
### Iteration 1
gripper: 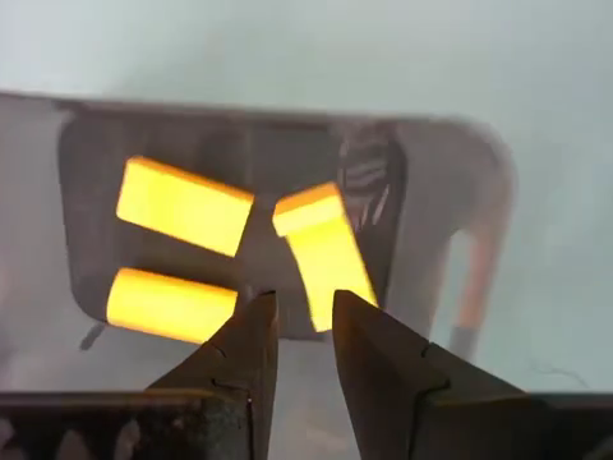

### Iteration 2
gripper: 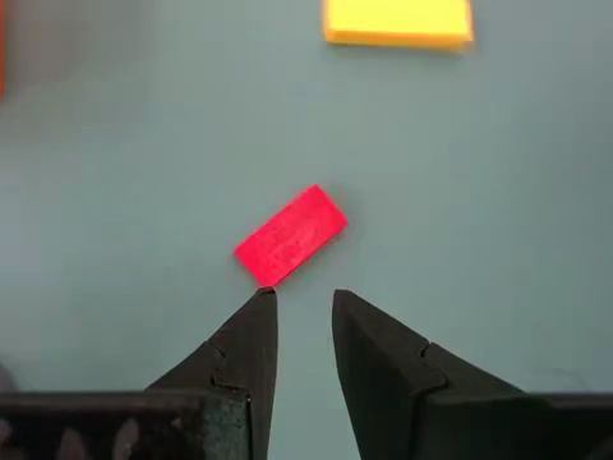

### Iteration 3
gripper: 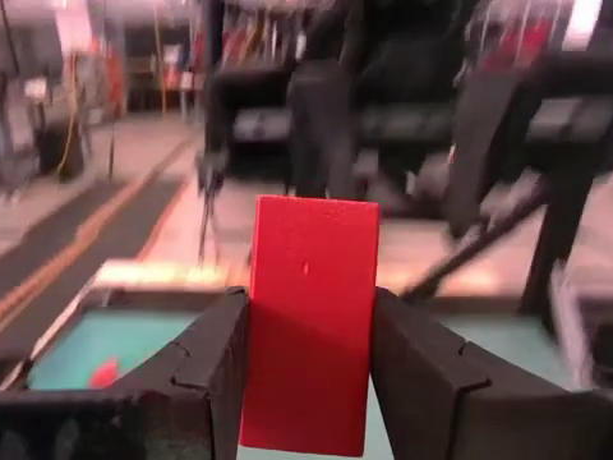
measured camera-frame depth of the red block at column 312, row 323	3.7 inches.
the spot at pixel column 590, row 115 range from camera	7.2 inches.
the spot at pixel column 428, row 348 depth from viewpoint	2.9 inches.
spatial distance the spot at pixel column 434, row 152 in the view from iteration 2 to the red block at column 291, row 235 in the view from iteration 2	4.3 inches.
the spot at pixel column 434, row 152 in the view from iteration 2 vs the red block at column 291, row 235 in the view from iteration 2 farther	The spot at pixel column 434, row 152 in the view from iteration 2.
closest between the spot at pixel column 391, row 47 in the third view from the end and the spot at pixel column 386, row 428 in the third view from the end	The spot at pixel column 386, row 428 in the third view from the end.
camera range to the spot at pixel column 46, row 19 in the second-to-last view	9.2 inches.
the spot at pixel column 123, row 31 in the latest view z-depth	187.1 inches.
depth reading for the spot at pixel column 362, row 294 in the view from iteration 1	7.4 inches.
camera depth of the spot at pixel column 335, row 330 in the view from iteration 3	3.7 inches.
